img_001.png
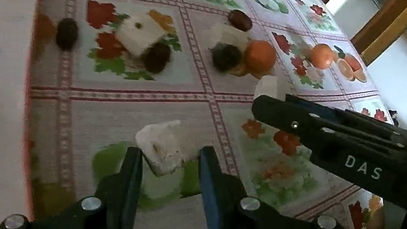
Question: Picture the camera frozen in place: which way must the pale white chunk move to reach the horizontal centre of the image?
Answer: right

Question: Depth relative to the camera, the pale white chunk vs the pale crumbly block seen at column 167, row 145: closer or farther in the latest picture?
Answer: farther

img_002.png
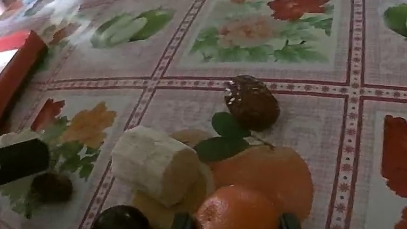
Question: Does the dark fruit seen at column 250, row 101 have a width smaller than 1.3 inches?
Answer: Yes

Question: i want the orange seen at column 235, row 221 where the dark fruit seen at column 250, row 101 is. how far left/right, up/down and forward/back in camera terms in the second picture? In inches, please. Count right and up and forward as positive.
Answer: [0.3, 1.8, 1.8]

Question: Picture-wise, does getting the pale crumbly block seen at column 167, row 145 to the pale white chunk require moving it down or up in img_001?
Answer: up

